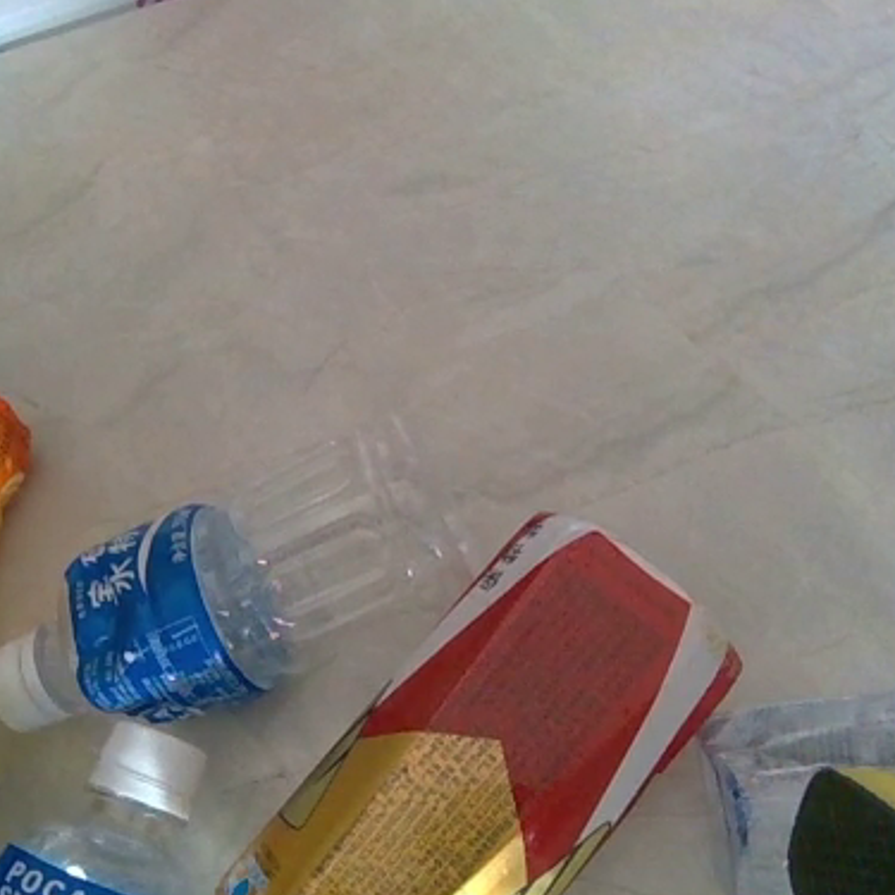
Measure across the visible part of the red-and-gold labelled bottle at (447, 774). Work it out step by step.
Real span ≈ 6.2 cm
Edges: (369, 709), (571, 877)
Span in pixels = √((571 − 369)² + (877 − 709)²) = 263 px
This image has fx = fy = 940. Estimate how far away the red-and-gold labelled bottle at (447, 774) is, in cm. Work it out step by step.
Depth = focal length × real span / span in pixels = 940 × 6.2 / 263 = 22.2 cm
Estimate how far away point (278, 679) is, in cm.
31.6
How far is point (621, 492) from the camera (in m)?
0.312
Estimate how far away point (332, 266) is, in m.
0.394
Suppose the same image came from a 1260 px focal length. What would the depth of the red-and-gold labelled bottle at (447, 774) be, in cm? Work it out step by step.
Depth = focal length × real span / span in pixels = 1260 × 6.2 / 263 = 29.7 cm
